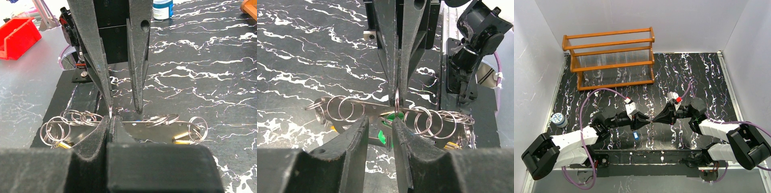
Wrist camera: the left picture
Q1. Guess how far the spot at (x=22, y=134) is from the lens. Tell me briefly.
A1. Around 369 millimeters.

Q2. Depth reading at the red bin at (x=11, y=35)? Answer in a sentence.
A2. It's 552 millimeters away.

Q3. How far does the spot at (x=62, y=56) lie from the point of view of this shot? Tell me briefly.
A3. Maybe 545 millimeters.

Q4. From the camera's point of view, is the spot at (x=189, y=136) or the spot at (x=102, y=114) farther away? Answer in a sentence.
A4. The spot at (x=102, y=114) is more distant.

Q5. Please compute the straight-line distance between the spot at (x=22, y=134) and the red bin at (x=11, y=35). Tell me briefly.
A5. Close to 368 millimeters.

Q6. For this image, determine the depth of the spot at (x=235, y=104). Tell me briefly.
A6. 325 millimeters, roughly.

Q7. camera distance: the spot at (x=54, y=8) less than the spot at (x=116, y=59)?
A7. No

Q8. I need the actual distance from the spot at (x=189, y=136) to the spot at (x=62, y=56), not the on-screen one. Tell me briefly.
A8. Straight line: 442 millimeters.

